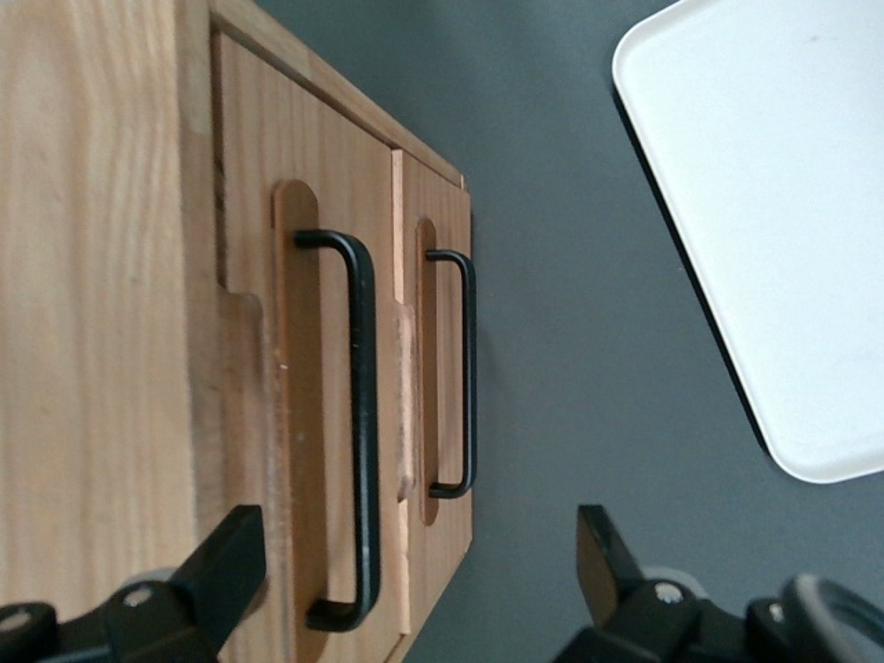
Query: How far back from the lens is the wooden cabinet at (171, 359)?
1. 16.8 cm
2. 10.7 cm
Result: 1. 16.8 cm
